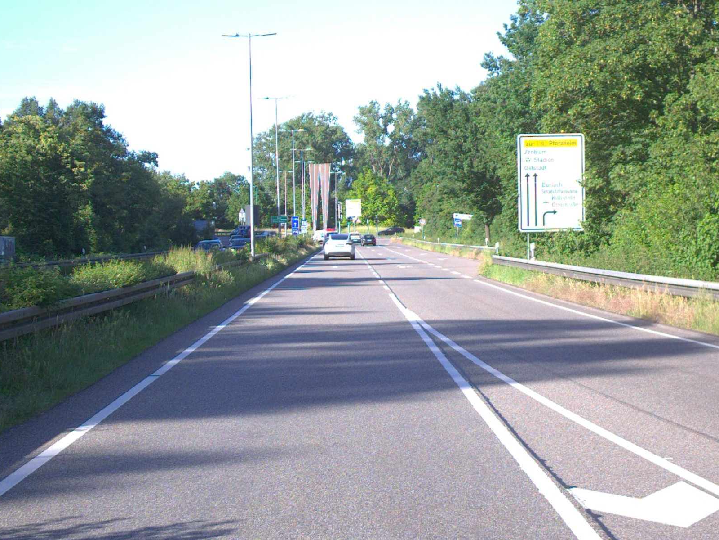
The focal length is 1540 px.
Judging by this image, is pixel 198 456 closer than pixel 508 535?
No

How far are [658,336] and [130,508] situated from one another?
16988mm

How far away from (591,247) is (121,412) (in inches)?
1210

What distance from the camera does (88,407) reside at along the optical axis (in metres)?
14.3

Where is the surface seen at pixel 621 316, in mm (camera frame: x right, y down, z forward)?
(5191, 905, 30512)

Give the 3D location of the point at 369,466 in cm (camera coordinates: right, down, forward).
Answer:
(7, 135, 1066)

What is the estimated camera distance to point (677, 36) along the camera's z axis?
1824 inches

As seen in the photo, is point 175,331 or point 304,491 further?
point 175,331

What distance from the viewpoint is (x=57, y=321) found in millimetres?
18790

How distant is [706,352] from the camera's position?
70.6 ft

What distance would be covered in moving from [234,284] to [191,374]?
68.7 feet

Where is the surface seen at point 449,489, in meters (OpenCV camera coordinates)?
(0.57, 1.37, 9.74)

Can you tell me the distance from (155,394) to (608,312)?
18261 mm

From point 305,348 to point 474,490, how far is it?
12258 mm

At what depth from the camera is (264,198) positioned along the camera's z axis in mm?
66946

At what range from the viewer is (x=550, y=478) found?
10.2 meters

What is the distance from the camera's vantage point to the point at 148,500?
362 inches

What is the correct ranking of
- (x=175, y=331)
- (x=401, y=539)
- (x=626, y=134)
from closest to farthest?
(x=401, y=539) → (x=175, y=331) → (x=626, y=134)

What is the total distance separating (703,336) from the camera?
24698mm

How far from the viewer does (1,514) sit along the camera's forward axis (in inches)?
346

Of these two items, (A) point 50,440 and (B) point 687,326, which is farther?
(B) point 687,326

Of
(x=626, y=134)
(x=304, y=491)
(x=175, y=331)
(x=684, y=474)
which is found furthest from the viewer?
(x=626, y=134)

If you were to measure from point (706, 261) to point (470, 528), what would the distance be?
2609cm
